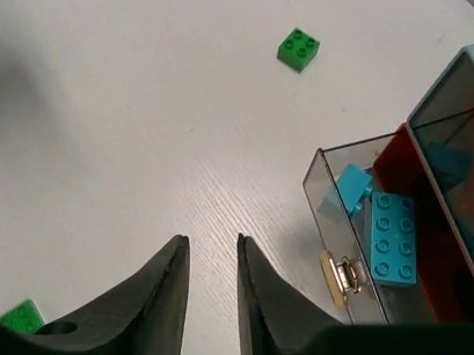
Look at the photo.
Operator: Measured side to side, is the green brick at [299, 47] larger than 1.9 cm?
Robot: yep
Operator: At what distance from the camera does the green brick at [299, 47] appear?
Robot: 47.2 cm
